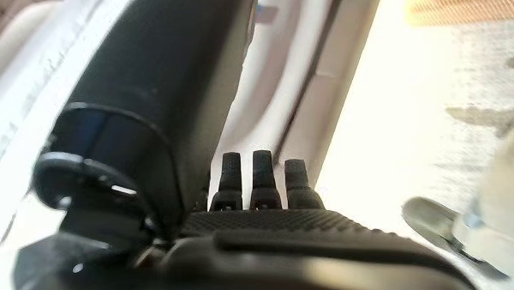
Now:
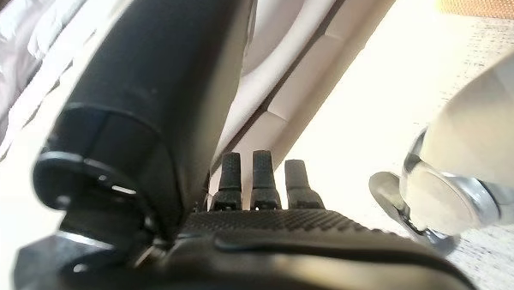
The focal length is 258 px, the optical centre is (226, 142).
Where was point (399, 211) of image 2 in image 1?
[449, 241]
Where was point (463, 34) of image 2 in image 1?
[442, 44]
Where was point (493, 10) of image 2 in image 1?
[464, 17]
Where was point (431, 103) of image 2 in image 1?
[435, 116]
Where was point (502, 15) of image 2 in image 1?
[474, 20]
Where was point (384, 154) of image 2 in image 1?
[405, 178]
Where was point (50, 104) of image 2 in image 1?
[33, 207]
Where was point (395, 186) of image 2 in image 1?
[436, 215]
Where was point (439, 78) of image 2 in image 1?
[434, 90]
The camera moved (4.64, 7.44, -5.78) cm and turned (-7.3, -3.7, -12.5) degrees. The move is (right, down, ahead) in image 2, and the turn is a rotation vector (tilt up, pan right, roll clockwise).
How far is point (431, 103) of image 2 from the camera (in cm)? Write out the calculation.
In image 1: (435, 116)
Lens distortion: small
With the camera's turn undone = (435, 116) rotated by (7.3, 3.7, 12.5) degrees = (471, 131)
Parallax in x = 471 - 431 = 40 px
Pixels from centre = 471 - 226 = 245 px
Depth = (focal length * move right - pixels from centre * move ahead) / parallax = (258 * 4.64 - 245 * (-5.78)) / 40 = (1197.12 - (-1416.1)) / 40 = 2613.22 / 40 = 65.3 cm
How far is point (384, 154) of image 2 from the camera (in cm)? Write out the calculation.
In image 1: (405, 178)
Lens distortion: small
With the camera's turn undone = (405, 178) rotated by (7.3, 3.7, 12.5) degrees = (418, 187)
Parallax in x = 418 - 384 = 34 px
Pixels from centre = 418 - 226 = 192 px
Depth = (focal length * move right - pixels from centre * move ahead) / parallax = (258 * 4.64 - 192 * (-5.78)) / 34 = (1197.12 - (-1109.76)) / 34 = 2306.88 / 34 = 67.8 cm
